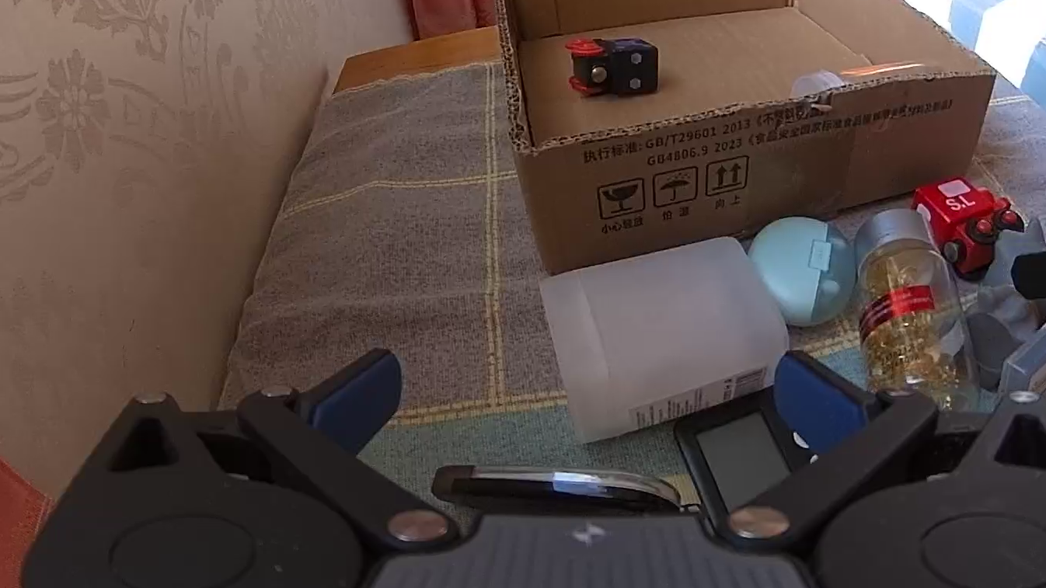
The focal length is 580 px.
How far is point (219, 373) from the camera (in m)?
0.249
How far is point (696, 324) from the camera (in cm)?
20.1
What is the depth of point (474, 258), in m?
0.290
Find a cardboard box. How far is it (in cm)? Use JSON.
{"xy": [717, 154], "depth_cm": 24.1}
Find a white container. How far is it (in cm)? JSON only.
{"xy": [674, 332], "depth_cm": 19.9}
